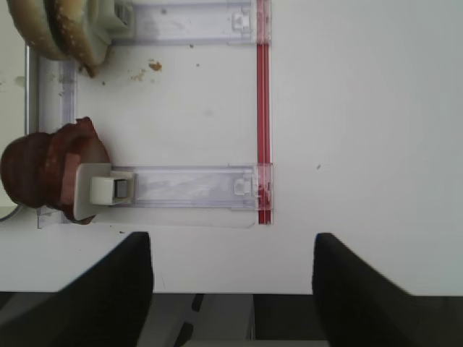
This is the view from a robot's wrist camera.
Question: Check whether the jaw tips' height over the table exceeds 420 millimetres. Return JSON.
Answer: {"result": false}

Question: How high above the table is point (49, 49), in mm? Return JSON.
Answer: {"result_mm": 65}

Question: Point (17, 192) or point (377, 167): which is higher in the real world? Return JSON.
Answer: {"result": "point (17, 192)"}

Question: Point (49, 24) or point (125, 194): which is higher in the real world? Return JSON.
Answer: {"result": "point (49, 24)"}

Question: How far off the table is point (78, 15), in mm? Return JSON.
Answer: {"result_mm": 81}

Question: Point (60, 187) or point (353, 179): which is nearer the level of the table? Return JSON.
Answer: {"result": "point (353, 179)"}

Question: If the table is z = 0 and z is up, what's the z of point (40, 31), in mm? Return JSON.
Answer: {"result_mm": 81}

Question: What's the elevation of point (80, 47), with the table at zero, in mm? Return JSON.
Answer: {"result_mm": 62}

